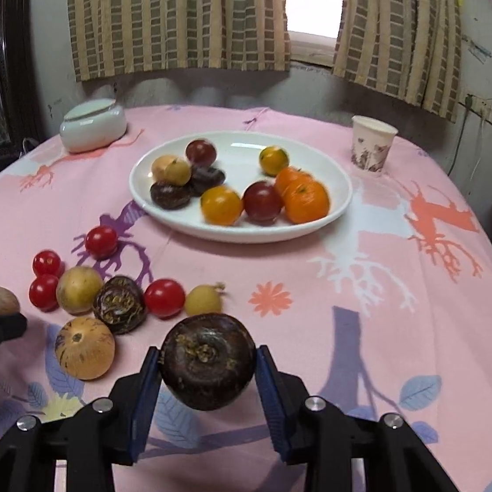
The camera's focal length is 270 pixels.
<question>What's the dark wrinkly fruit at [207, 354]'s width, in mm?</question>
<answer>40 millimetres</answer>
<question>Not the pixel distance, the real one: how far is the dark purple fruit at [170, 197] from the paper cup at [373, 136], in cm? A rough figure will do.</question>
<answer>30 centimetres</answer>
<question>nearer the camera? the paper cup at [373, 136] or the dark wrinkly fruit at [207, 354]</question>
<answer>the dark wrinkly fruit</answer>
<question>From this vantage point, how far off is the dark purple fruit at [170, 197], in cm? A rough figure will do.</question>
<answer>26 centimetres</answer>
